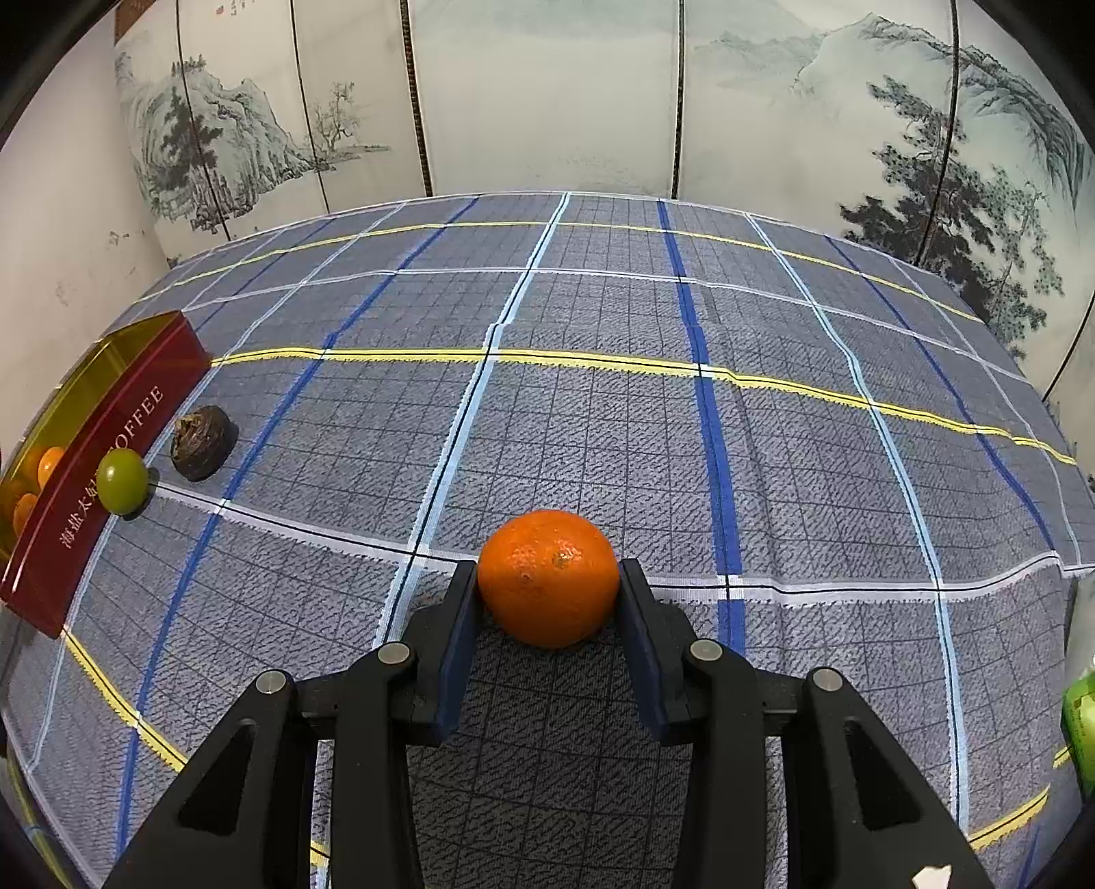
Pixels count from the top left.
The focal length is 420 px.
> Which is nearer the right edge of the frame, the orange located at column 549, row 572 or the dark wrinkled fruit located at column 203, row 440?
the orange
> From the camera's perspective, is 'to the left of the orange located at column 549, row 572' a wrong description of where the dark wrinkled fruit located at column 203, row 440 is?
no
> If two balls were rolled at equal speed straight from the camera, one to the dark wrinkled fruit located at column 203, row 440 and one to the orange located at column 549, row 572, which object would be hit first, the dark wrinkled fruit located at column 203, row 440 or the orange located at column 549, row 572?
the orange
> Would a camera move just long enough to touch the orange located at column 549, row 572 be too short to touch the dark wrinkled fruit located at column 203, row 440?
yes
